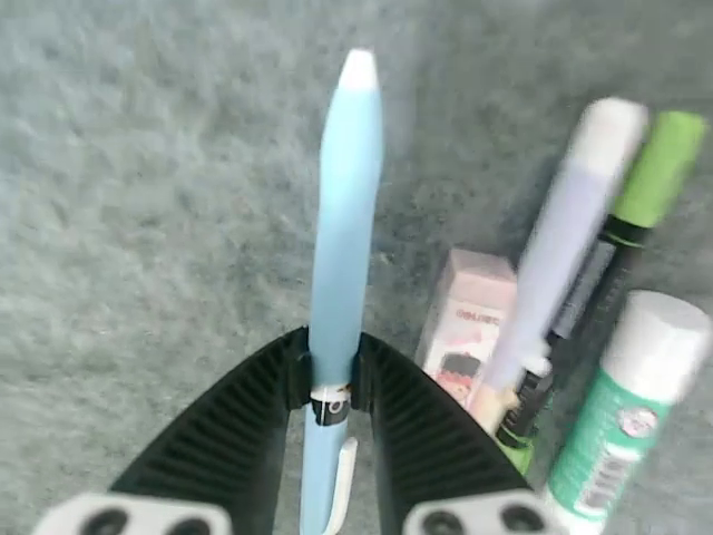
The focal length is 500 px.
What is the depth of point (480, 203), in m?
0.13
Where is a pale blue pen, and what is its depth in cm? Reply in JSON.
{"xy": [343, 201], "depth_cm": 10.2}
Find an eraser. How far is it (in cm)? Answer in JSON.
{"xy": [468, 318], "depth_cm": 12.7}
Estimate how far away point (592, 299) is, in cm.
12.8
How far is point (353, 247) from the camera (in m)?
0.11
